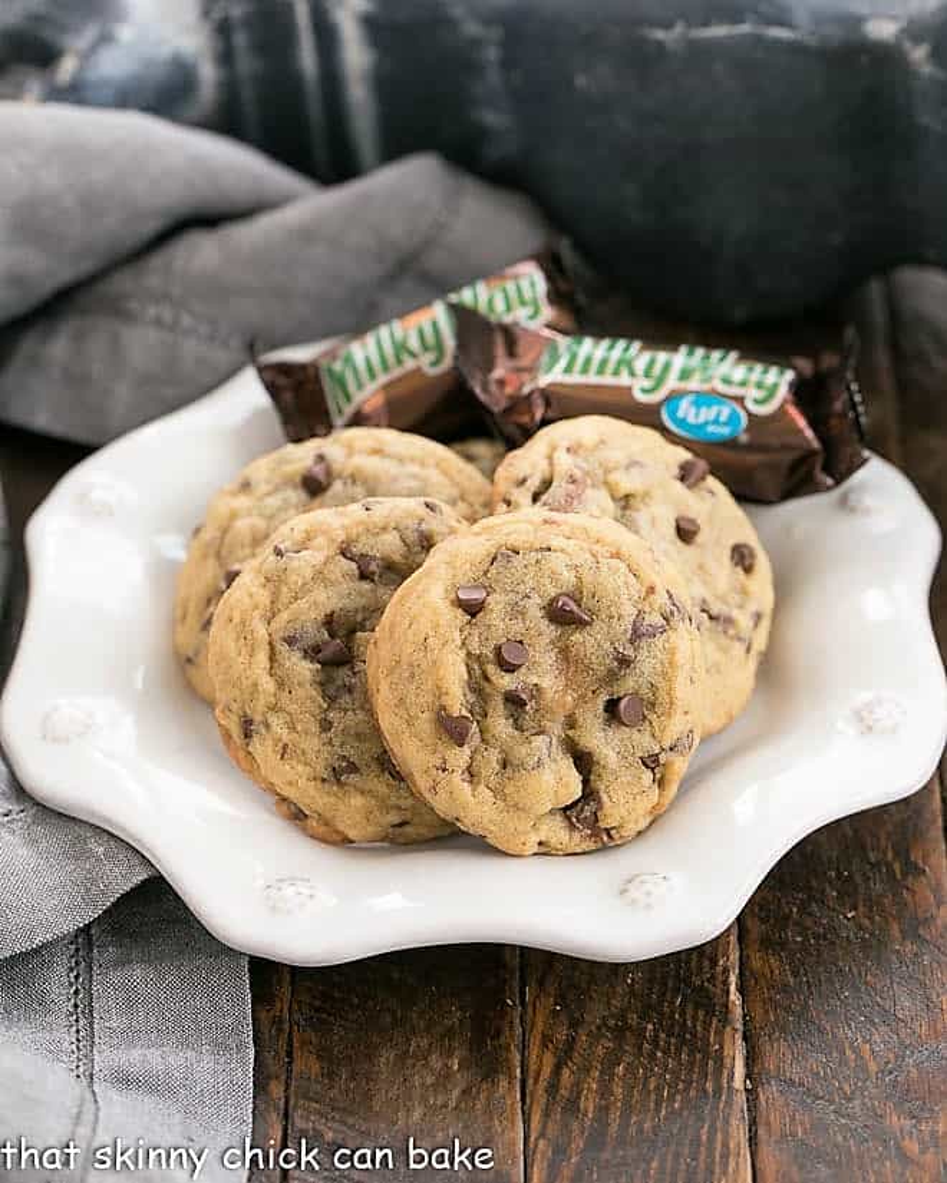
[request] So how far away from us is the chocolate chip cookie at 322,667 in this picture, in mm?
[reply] Approx. 488 millimetres
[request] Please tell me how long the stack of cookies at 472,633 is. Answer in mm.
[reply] Approx. 119 millimetres
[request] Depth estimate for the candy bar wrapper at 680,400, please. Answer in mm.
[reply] Approx. 550 millimetres
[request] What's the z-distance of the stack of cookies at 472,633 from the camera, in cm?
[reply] Approx. 47.1 centimetres
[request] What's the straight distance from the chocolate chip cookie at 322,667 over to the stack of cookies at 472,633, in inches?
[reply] Approx. 1.4 inches
